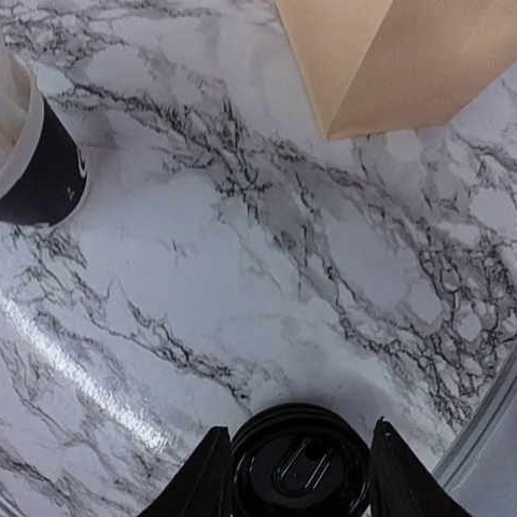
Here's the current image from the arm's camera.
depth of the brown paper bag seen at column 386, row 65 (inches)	6.5
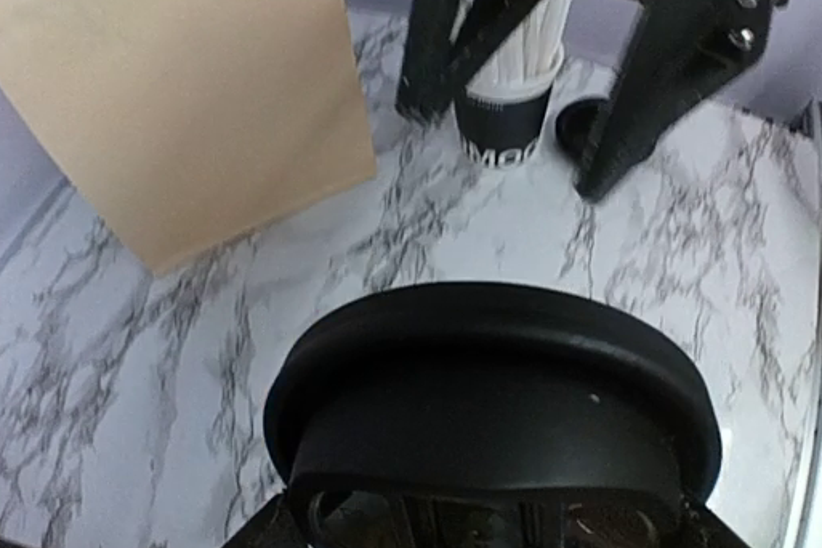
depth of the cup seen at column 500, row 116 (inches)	15.8
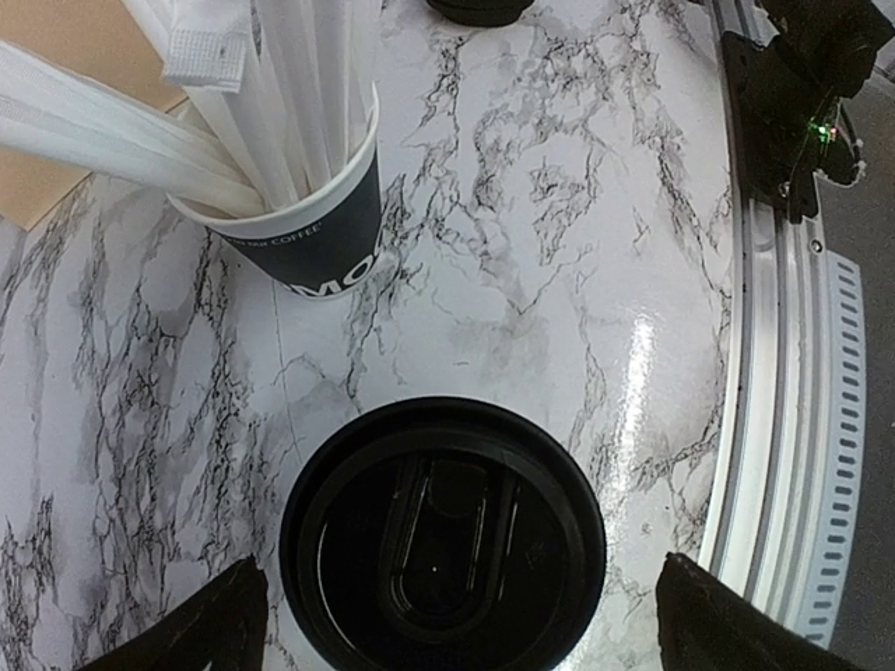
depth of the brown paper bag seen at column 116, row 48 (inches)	8.5
